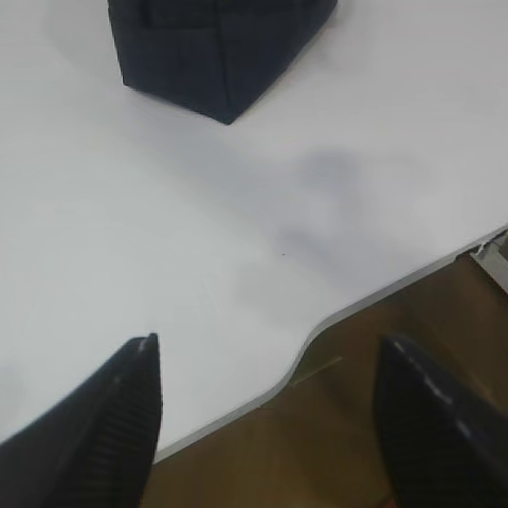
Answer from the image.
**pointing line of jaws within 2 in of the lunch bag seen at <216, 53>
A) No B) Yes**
A

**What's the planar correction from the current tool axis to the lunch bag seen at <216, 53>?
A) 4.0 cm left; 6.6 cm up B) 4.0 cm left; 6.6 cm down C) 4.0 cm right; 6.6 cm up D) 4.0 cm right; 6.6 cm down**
A

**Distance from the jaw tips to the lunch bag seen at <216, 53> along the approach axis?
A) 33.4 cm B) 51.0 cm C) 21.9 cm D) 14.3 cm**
A

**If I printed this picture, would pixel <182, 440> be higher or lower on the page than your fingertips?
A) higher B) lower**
B

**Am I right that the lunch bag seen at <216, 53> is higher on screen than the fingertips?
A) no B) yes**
B

